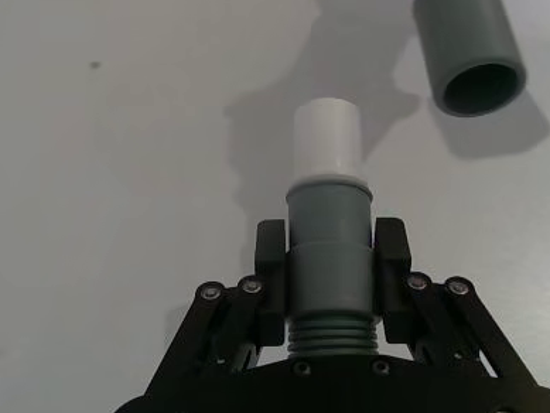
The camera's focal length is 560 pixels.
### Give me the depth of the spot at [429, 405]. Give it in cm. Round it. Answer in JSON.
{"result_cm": 11}

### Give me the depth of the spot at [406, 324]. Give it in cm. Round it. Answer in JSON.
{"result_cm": 15}

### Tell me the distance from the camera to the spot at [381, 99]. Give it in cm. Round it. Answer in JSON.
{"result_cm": 28}

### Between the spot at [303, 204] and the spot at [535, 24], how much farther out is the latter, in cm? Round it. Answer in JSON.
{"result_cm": 13}

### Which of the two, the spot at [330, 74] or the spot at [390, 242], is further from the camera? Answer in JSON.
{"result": "spot at [330, 74]"}

